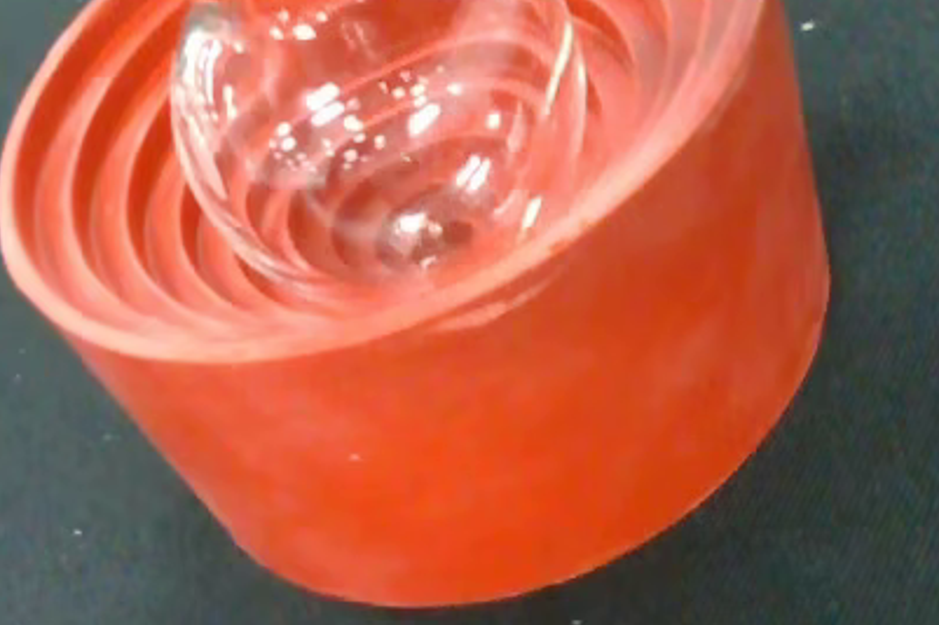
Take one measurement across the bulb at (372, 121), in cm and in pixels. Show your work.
Real size ≈ 4.8 cm
Opposite edges: (172, 121), (584, 121)
Size in pixels = 584 − 172 = 412 px
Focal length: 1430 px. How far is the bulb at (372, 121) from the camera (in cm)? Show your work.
Distance = focal length × real size / size in pixels = 1430 × 4.8 / 412 = 16.7 cm
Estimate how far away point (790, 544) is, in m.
0.165
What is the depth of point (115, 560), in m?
0.202
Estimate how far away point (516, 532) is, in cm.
16.4
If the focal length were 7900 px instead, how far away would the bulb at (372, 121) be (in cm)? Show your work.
Distance = focal length × real size / size in pixels = 7900 × 4.8 / 412 = 92.0 cm
